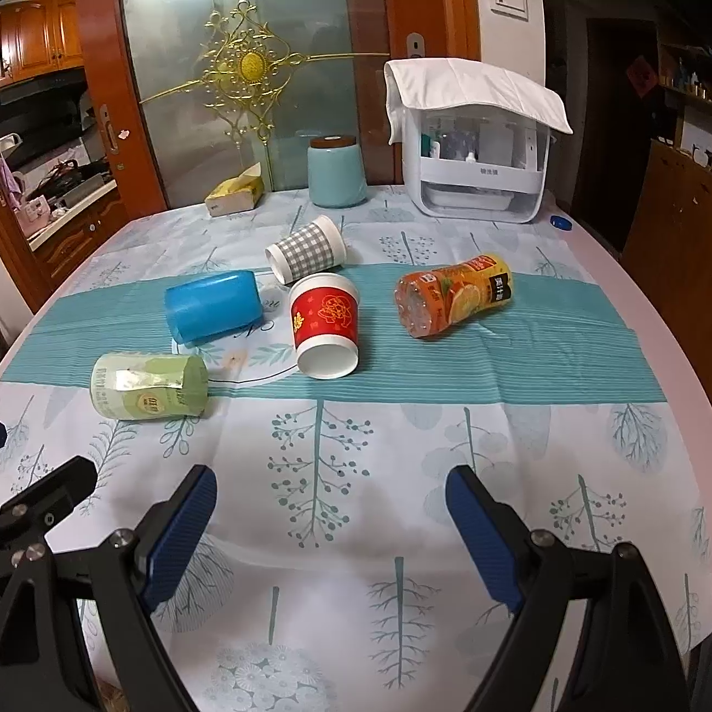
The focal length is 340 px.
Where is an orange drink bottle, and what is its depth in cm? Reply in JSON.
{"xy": [434, 300], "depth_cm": 28.8}
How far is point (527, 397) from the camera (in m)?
0.27
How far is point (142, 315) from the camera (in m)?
0.41
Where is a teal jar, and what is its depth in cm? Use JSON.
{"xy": [337, 181], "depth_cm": 53.7}
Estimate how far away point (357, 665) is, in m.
0.15
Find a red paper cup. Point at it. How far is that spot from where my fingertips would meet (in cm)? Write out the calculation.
Where the fingertips would meet: pixel (333, 469), depth: about 12.9 cm
Red paper cup: pixel (325, 300), depth: about 28.6 cm
Forward = object depth - fingertip depth = 28.6 - 12.9 = 15.7 cm
Right of the fingertips: about -0.6 cm
Down from the fingertips: about -10.3 cm
Distance = sqrt(forward^2 + right^2 + down^2) = sqrt(15.7^2 + (-0.6)^2 + (-10.3)^2) = 18.8 cm
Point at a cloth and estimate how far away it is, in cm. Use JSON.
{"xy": [331, 552], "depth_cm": 20.7}
